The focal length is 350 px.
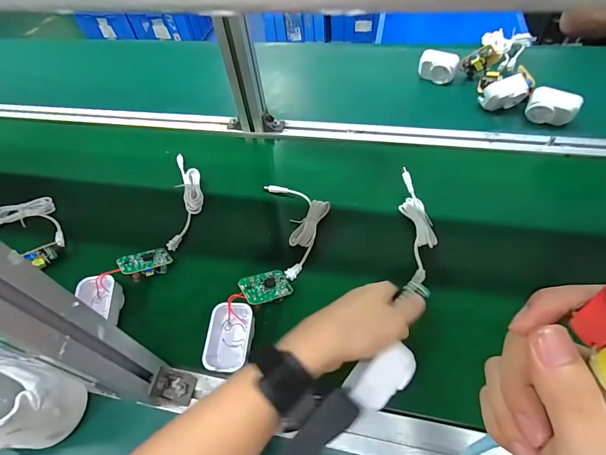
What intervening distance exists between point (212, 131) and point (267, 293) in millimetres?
379

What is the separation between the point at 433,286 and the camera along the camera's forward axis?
0.405 metres

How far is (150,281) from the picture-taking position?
454 mm

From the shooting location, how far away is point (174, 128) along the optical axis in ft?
2.133

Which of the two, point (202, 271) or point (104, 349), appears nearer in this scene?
point (104, 349)

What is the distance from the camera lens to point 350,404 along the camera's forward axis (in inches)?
10.80

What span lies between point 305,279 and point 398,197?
0.186 m

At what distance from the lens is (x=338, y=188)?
1.798ft

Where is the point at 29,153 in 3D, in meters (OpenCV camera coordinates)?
(-0.519, -0.140, 0.663)

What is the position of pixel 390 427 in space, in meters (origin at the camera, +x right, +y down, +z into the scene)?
(0.088, 0.201, 0.351)

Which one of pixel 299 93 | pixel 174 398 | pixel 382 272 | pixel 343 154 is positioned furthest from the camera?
pixel 299 93

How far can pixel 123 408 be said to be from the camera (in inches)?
15.01

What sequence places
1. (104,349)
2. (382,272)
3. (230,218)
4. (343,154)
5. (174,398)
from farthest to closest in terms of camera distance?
(343,154) → (230,218) → (382,272) → (174,398) → (104,349)

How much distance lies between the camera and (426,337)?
15.44 inches

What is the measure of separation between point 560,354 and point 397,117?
592 mm

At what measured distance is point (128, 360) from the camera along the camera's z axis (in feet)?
1.008

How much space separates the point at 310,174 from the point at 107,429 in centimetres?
43.2

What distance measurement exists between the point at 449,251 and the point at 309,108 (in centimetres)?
41.2

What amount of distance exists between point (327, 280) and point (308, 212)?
0.101 m

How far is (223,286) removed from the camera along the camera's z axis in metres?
0.448

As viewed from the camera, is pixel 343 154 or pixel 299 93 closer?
pixel 343 154

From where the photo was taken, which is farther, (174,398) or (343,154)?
(343,154)

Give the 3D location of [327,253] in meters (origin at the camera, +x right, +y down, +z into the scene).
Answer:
(0.032, 0.035, 0.465)
